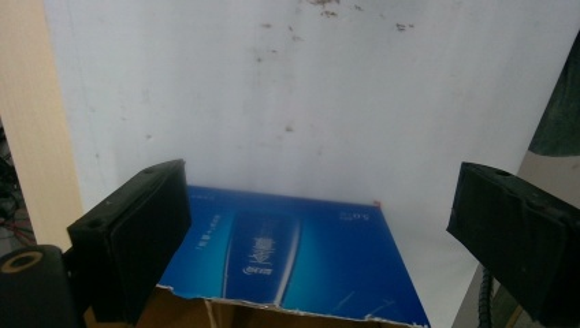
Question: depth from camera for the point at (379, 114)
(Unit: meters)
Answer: Approximately 0.308 meters.

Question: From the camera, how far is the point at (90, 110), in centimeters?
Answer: I'd say 32.0 centimeters.

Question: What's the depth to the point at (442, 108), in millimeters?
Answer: Maybe 304 millimeters.

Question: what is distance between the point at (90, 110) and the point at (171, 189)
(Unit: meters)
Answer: Approximately 0.303 meters.

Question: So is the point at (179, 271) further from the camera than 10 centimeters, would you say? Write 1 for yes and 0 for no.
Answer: 1

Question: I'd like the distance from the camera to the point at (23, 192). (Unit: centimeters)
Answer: It's about 38.5 centimeters away.

